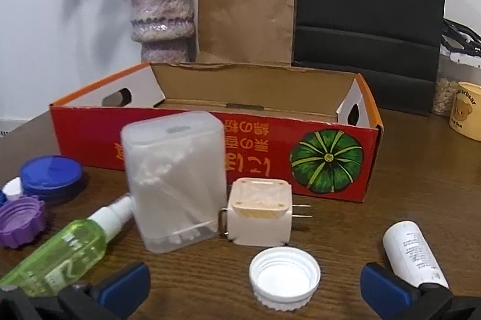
farther of the black paper bag located at 369,12 and the open red cardboard box located at 251,146:
black paper bag
more remote of the green spray bottle located at 59,257 and the brown paper bag located at 247,8:
brown paper bag
the cream plug adapter located at 258,217 or the vase located at 162,12 nearer camera:
cream plug adapter
the yellow mug located at 474,117 or the small white bottle located at 413,252 nearer camera:
small white bottle
the open red cardboard box located at 251,146 → the small white bottle located at 413,252 length (m):
0.149
